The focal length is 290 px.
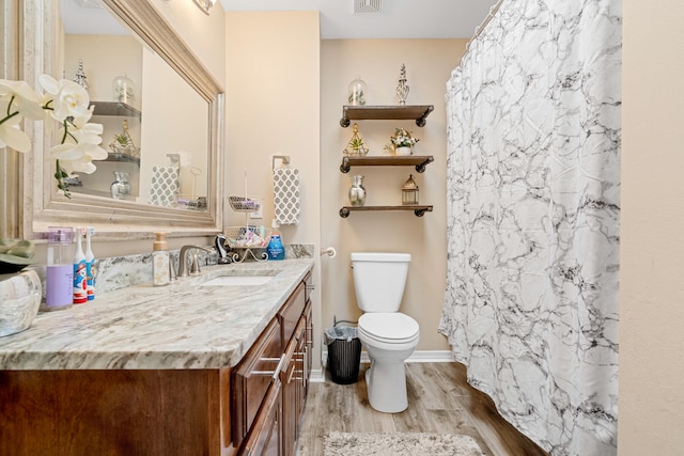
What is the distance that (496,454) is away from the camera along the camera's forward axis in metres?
1.39

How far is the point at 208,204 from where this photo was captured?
71.3 inches

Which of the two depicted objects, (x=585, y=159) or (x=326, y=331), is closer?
(x=585, y=159)

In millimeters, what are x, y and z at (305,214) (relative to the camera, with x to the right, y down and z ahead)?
(-258, -97, 2057)

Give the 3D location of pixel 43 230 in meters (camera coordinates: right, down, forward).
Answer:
(-0.78, 0.01, 0.77)

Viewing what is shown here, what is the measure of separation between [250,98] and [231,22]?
0.54 m

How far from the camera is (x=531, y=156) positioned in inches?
49.2

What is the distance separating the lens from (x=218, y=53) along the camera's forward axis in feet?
6.32

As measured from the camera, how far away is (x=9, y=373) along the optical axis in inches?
18.9

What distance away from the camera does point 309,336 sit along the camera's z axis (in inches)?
67.3

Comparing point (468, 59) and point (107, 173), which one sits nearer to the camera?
point (107, 173)

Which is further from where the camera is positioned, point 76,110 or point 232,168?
point 232,168

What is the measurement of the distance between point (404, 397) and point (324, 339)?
0.78 meters

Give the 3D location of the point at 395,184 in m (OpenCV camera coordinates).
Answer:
(0.44, -0.35, 2.38)

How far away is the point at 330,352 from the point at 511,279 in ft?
4.13

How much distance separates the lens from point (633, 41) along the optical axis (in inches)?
27.5

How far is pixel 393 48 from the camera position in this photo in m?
2.36

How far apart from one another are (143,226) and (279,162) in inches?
40.7

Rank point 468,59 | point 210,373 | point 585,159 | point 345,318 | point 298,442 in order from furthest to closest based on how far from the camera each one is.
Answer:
point 345,318 > point 468,59 > point 298,442 > point 585,159 > point 210,373

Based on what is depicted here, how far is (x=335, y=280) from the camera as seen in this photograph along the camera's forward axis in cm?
235

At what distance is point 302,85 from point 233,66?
504mm

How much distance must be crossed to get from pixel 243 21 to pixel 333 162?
1.15 meters

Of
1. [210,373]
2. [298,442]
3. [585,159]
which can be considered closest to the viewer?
[210,373]
